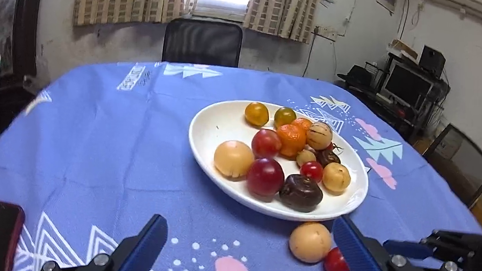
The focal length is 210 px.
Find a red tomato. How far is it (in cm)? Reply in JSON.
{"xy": [265, 142], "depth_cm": 26.2}
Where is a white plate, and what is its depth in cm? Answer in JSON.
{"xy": [221, 122], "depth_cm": 32.9}
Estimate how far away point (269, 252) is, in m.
0.185
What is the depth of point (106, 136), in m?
0.250
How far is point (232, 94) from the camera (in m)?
0.462
